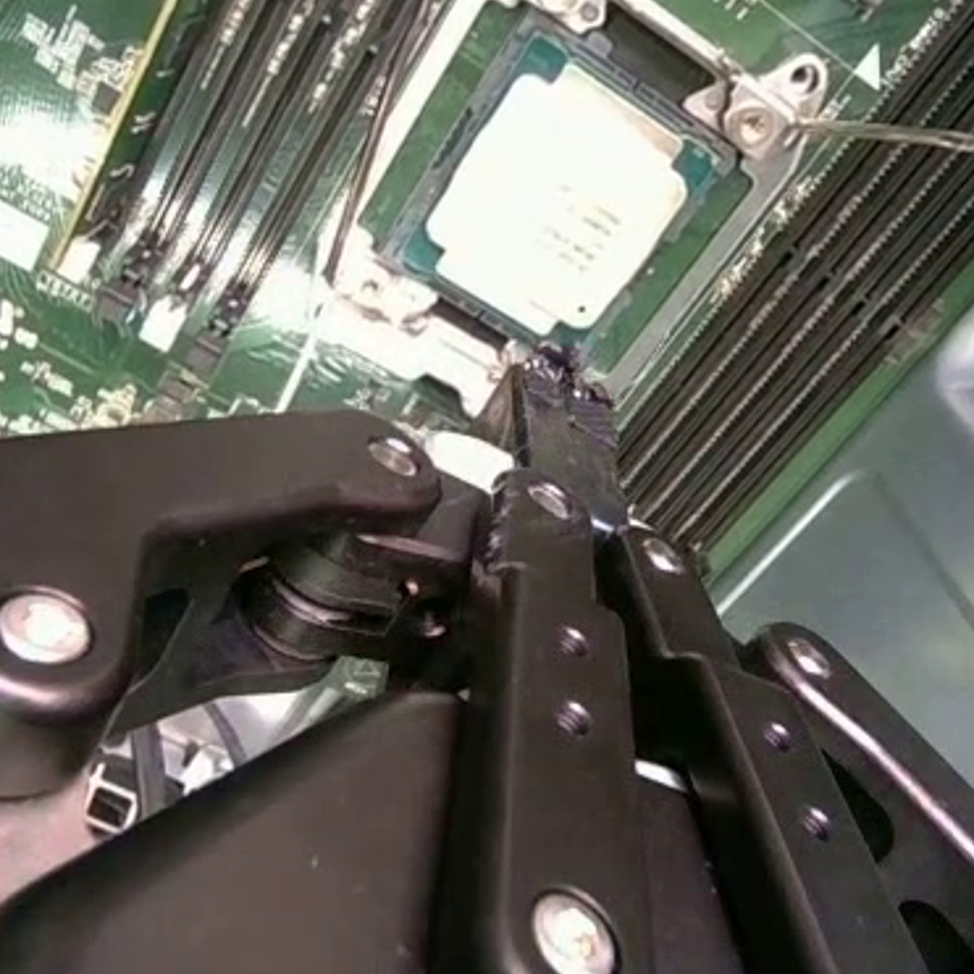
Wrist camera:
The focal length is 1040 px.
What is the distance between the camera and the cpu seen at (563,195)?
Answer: Maybe 209 mm.
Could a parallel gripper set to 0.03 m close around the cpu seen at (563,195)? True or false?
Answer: false
